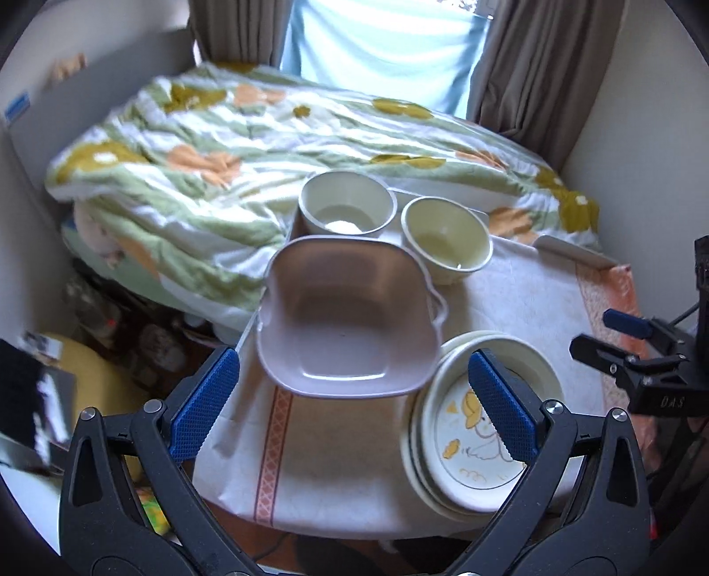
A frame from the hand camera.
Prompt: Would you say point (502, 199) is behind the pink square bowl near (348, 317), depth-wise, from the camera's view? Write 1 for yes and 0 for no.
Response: 1

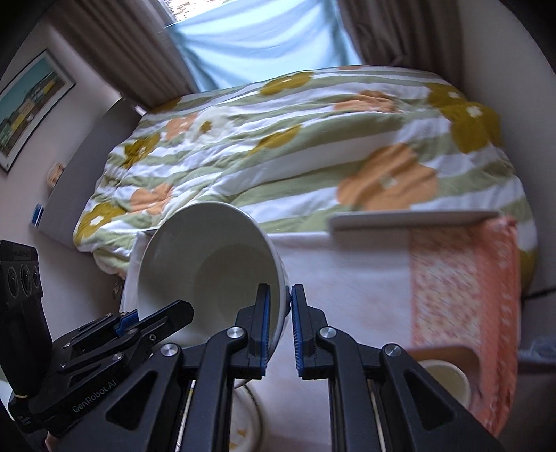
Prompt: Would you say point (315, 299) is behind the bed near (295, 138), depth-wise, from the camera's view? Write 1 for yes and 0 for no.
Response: 0

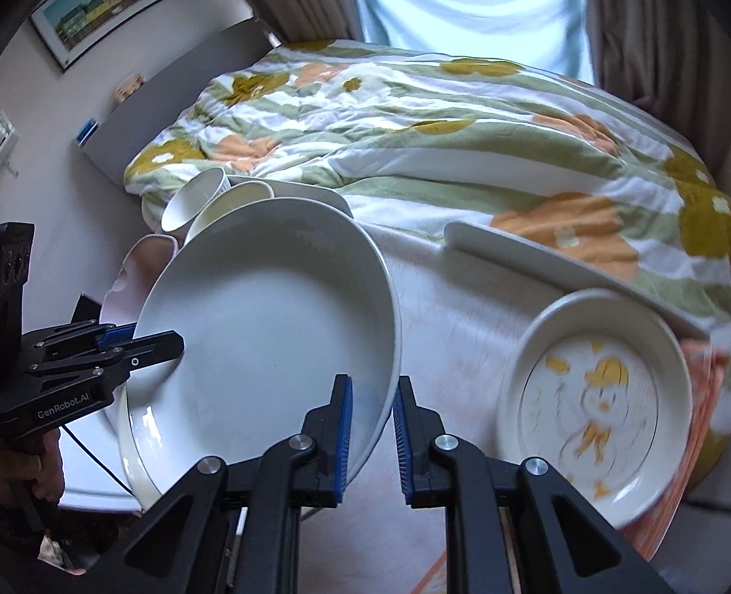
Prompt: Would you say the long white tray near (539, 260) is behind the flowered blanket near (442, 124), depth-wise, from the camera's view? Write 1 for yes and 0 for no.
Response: 0

